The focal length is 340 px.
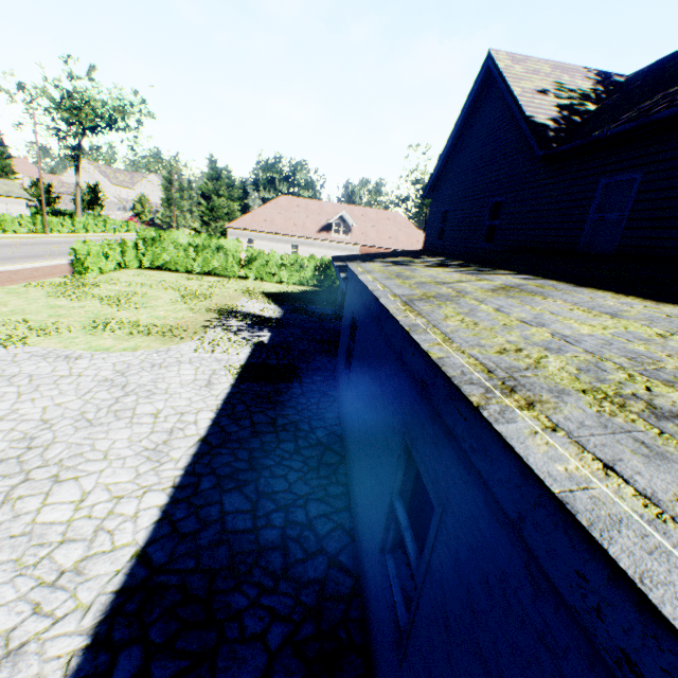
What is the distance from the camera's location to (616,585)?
38.3 inches

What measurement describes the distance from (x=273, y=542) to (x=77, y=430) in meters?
4.57

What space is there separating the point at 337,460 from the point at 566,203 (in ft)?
27.0

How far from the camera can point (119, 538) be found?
176 inches

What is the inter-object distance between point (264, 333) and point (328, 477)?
8617mm

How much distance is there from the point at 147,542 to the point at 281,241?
3721 centimetres

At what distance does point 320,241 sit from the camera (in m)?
38.7

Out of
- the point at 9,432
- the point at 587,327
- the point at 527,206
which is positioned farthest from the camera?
the point at 527,206

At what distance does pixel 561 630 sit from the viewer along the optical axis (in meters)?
1.21

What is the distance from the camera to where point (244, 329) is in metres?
13.8

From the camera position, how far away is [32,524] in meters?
4.50

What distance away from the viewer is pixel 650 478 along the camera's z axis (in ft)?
3.75

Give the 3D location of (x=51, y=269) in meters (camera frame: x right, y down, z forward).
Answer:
(-15.23, -3.67, 17.95)

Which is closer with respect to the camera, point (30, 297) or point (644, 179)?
point (644, 179)

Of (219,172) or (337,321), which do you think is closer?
(337,321)

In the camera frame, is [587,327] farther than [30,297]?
No

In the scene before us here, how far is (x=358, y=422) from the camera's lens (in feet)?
18.6

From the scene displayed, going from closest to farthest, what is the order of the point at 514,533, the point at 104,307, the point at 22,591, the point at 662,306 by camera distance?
the point at 514,533, the point at 662,306, the point at 22,591, the point at 104,307

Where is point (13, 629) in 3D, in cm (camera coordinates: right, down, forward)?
(-327, 292, 340)

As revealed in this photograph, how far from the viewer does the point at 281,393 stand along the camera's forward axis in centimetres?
896

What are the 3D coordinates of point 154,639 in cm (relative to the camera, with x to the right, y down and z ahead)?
(-189, 308, 347)

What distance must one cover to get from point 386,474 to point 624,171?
309 inches

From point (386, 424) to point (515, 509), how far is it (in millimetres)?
2487
